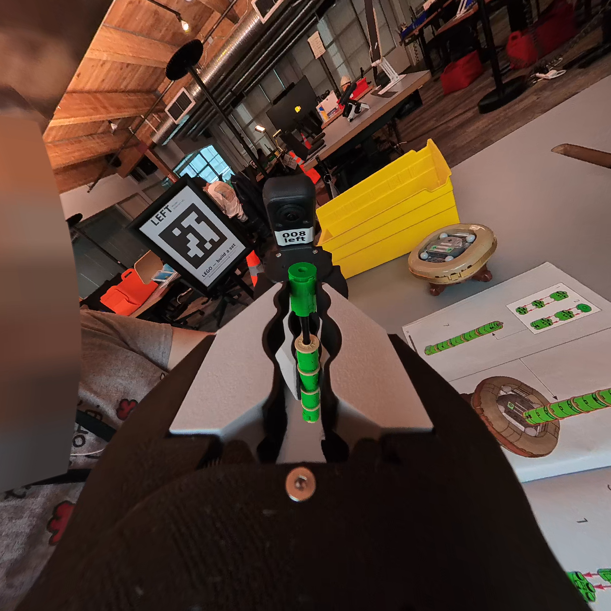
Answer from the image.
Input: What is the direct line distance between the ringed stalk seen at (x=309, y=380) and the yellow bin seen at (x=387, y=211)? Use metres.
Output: 0.323 m
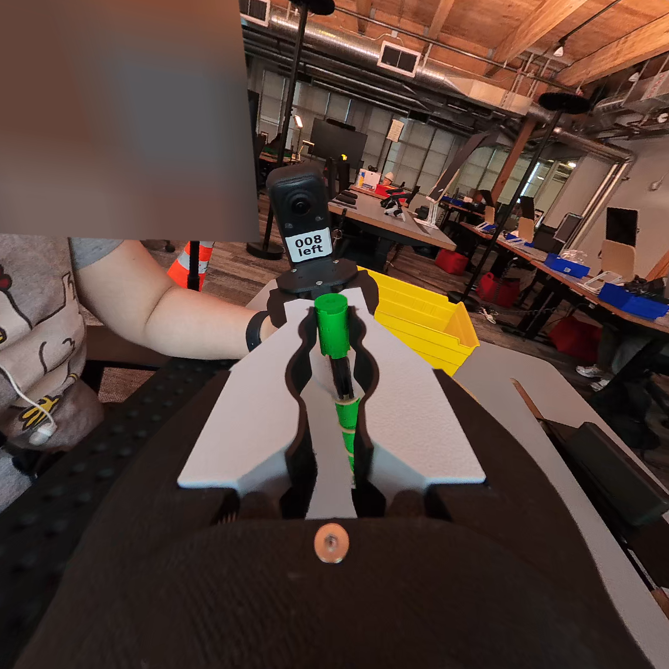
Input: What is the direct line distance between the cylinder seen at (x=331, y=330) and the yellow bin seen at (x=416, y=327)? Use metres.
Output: 0.385 m
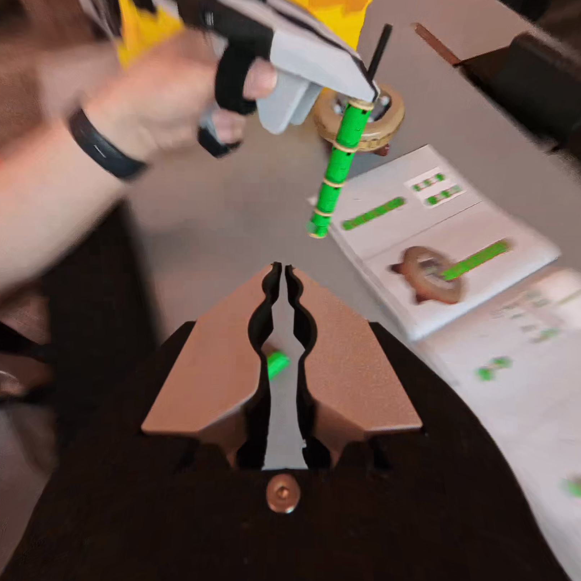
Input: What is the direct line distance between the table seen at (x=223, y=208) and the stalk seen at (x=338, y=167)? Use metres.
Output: 0.175 m
